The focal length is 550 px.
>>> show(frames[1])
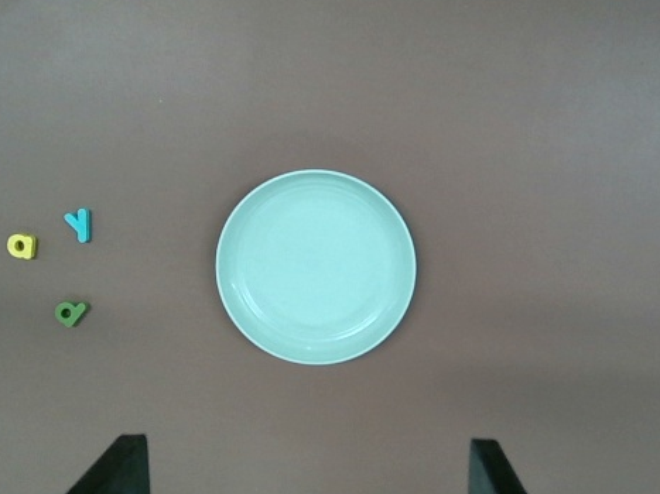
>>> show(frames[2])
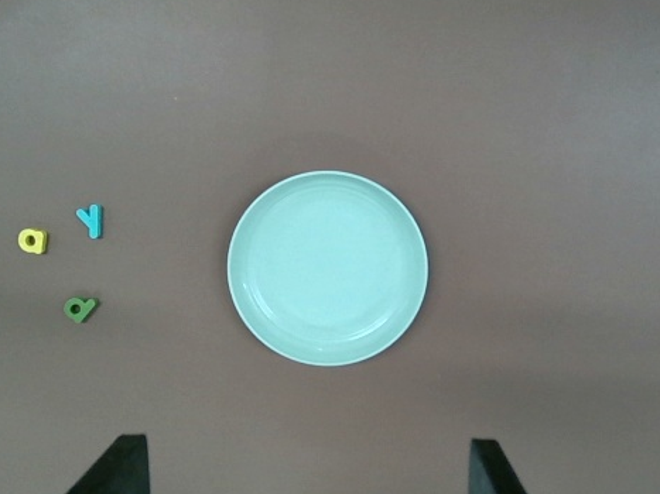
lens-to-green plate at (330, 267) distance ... 0.562 m
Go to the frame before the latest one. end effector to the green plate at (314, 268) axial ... 0.401 m
